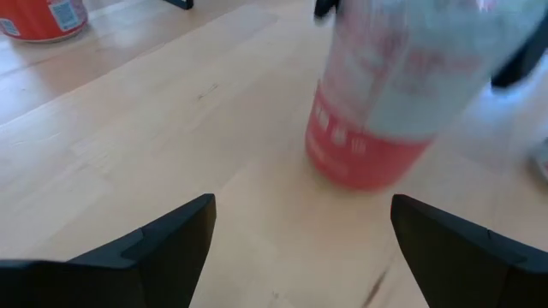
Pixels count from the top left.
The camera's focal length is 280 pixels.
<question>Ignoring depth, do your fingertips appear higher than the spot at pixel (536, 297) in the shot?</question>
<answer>yes</answer>
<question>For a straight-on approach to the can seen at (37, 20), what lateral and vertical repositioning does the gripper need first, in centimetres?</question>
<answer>left: 19.2 cm, up: 8.1 cm</answer>
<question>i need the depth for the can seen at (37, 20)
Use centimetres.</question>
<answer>about 20.8 cm</answer>
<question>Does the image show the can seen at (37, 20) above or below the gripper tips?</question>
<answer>above</answer>
